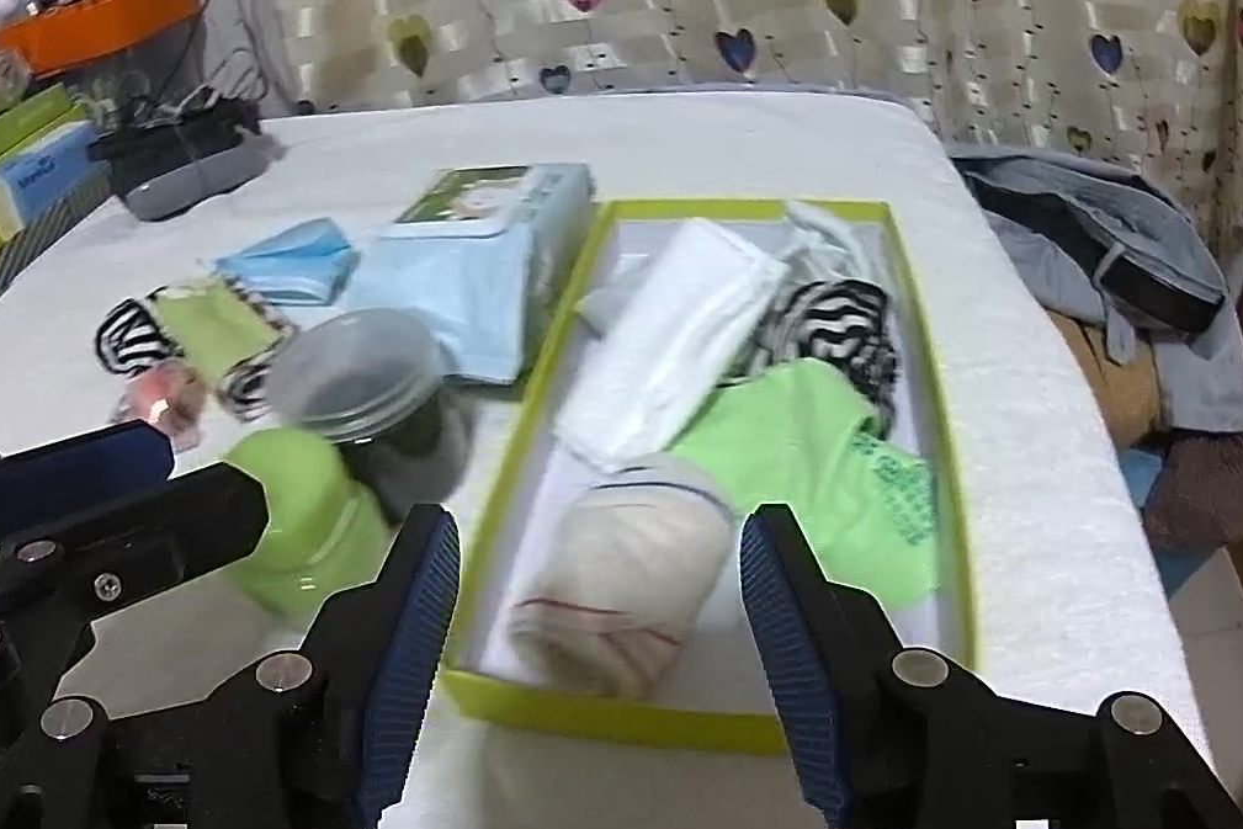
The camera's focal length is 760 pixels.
the folded white cloth estimated length:
10 centimeters
the green sock @ [795, 441] to the folded white cloth @ [669, 322] straight line:
7 centimeters
the folded white cloth width, estimated:
5 centimeters
depth reading for the folded white cloth:
28 centimeters
